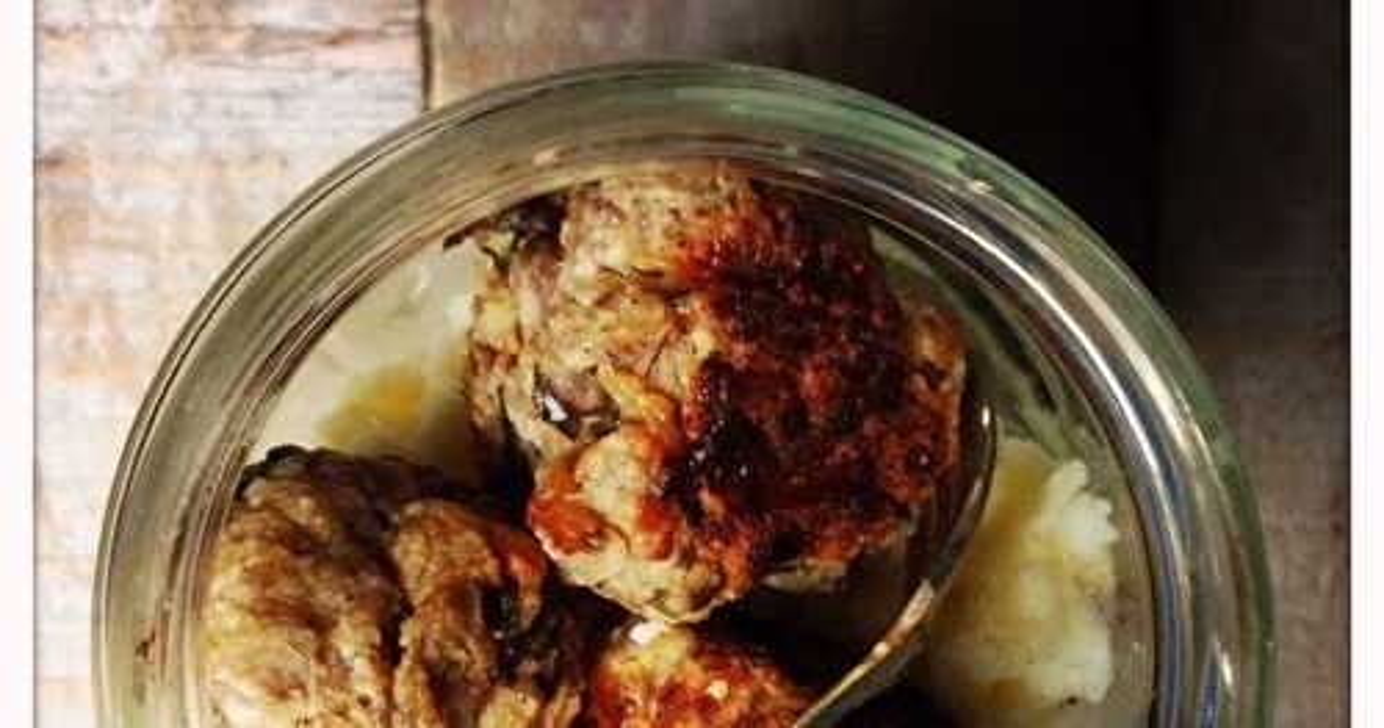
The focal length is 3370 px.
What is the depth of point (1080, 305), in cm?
29.5
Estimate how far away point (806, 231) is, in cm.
29.9
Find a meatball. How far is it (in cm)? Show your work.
Pixel: (709, 386)
Endpoints: (471, 236), (931, 491)
Span in the image = sqrt((931 - 471)**2 + (491 - 236)**2) = 526 px
Physical span ~ 4.6 cm
Distance = focal length * physical span / span in the image = 3370 * 4.6 / 526 = 29.5 cm
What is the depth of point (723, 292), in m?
0.29
